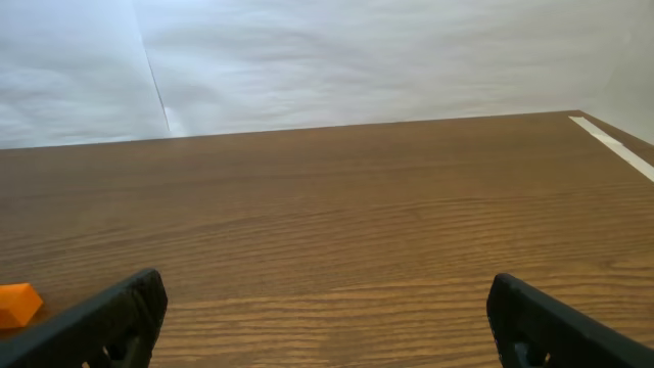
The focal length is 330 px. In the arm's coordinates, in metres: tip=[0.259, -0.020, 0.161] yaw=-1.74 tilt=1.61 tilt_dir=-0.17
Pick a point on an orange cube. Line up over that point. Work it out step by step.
Orange cube: pixel (18, 305)
Going straight down, the gripper lands: below the picture
Error right in the picture ≈ -0.277 m
Error up in the picture ≈ 0.102 m
Picture right, in the arm's axes = (cos(yaw), sin(yaw)) = (cos(-1.74), sin(-1.74)) = (-0.168, -0.986)
Picture up, in the arm's axes = (-sin(yaw), cos(yaw)) = (0.986, -0.168)
Move = error right * picture right + error up * picture up = -0.277 * (-0.168, -0.986) + 0.102 * (0.986, -0.168) = (0.147, 0.256) m
Goal = tip + move = (0.259, -0.020) + (0.147, 0.256) = (0.406, 0.236) m
Distance to move = sqrt(0.147^2 + 0.256^2) = 0.295 m
Lined up to begin with (within 0.02 m)? 0.295 >= 0.02, so no
